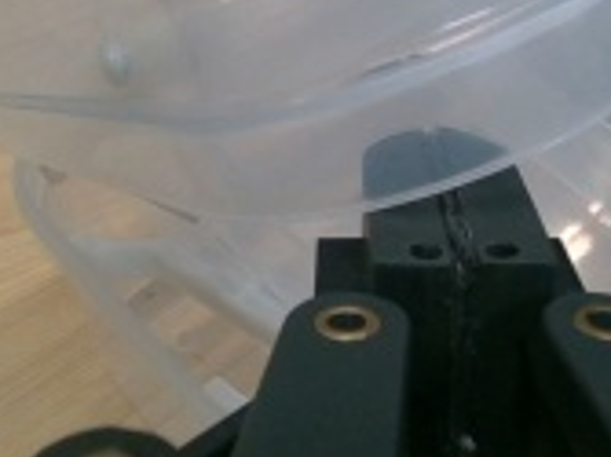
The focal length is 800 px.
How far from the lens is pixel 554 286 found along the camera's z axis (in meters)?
0.082

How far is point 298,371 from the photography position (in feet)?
0.227

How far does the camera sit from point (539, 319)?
7.5 cm

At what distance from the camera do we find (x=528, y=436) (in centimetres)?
8.2

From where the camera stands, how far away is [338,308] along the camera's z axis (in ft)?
0.256

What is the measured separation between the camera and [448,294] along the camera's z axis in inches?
3.27

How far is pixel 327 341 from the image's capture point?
73 mm

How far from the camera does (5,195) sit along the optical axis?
1.113 ft

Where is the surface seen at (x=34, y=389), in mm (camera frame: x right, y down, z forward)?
(-94, 56, 290)

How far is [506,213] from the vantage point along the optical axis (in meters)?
0.091
